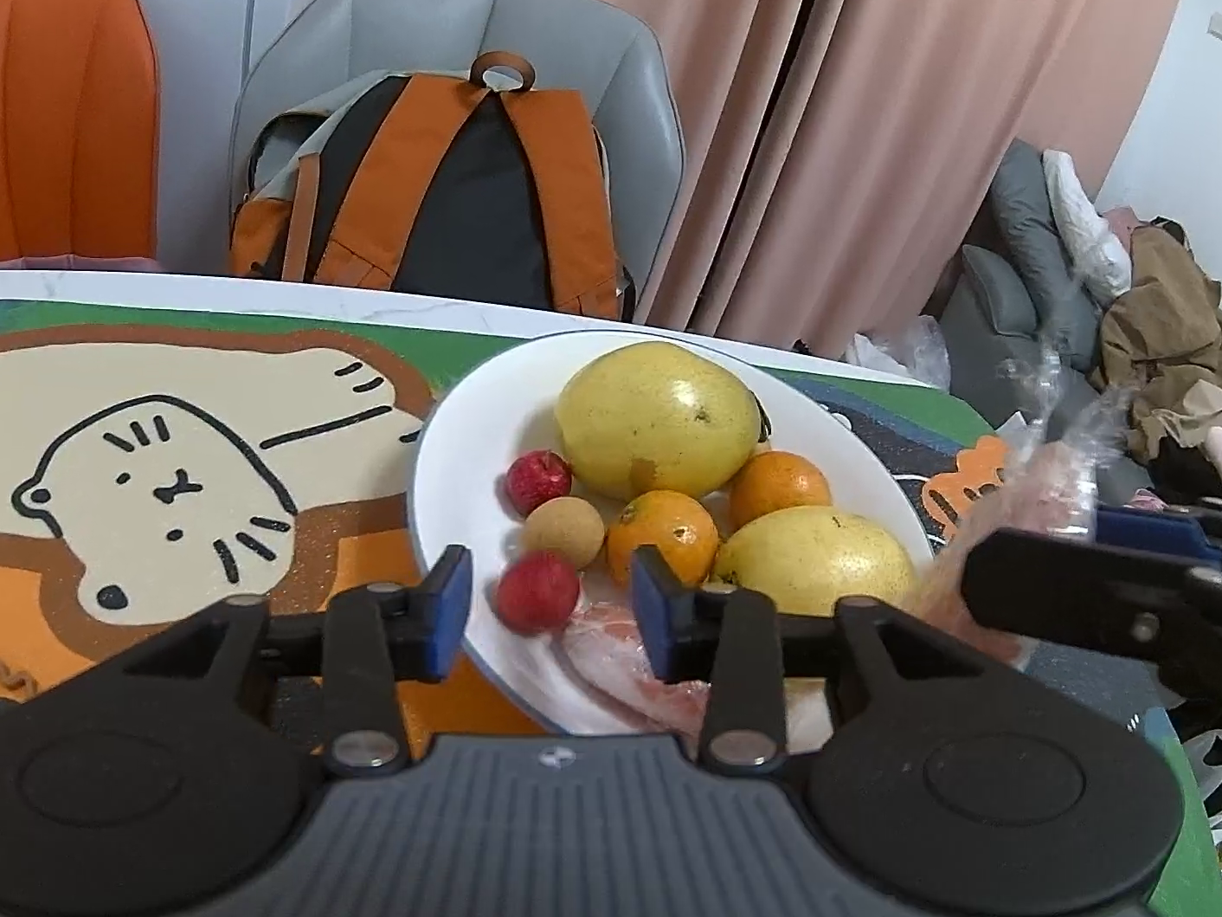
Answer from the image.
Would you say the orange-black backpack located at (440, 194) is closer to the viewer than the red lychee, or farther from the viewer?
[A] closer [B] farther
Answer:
B
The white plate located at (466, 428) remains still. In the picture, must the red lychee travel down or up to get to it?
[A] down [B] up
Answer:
B
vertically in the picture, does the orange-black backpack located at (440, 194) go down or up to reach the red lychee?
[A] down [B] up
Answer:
A
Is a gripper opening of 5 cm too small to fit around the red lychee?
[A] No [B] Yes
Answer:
A
